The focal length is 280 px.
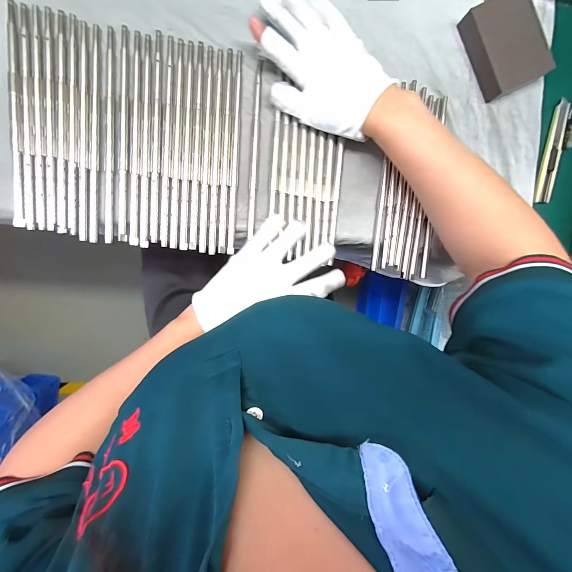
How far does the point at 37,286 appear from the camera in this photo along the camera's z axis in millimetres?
1225

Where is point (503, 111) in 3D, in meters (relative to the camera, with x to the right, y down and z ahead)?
(0.260, -0.210, 0.333)

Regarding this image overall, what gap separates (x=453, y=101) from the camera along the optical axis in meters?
0.325

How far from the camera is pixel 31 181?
0.277 meters

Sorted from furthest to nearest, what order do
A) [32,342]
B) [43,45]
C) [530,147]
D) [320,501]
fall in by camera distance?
1. [32,342]
2. [530,147]
3. [43,45]
4. [320,501]

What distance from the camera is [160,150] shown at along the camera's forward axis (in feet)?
0.953

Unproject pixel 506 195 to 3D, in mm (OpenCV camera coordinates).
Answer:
(197, -82, 251)

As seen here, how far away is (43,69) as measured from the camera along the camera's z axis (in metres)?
0.269

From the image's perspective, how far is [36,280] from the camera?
3.996ft

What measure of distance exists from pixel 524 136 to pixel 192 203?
397 millimetres

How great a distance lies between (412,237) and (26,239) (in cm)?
146.3

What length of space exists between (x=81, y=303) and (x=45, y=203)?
1.319m

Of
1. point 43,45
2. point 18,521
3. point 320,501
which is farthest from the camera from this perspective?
point 43,45

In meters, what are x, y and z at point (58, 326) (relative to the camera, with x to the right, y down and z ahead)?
(-1.039, 0.182, 1.305)

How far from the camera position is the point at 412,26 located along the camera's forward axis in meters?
0.310

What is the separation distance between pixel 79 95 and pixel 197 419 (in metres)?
0.326

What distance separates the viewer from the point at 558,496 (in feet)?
0.440

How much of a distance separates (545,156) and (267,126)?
1.130 ft

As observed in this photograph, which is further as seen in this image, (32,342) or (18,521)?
(32,342)

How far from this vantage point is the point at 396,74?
31.4 centimetres

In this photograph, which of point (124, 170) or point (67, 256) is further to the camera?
point (67, 256)

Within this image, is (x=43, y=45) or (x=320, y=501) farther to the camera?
(x=43, y=45)

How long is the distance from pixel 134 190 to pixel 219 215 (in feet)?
0.295
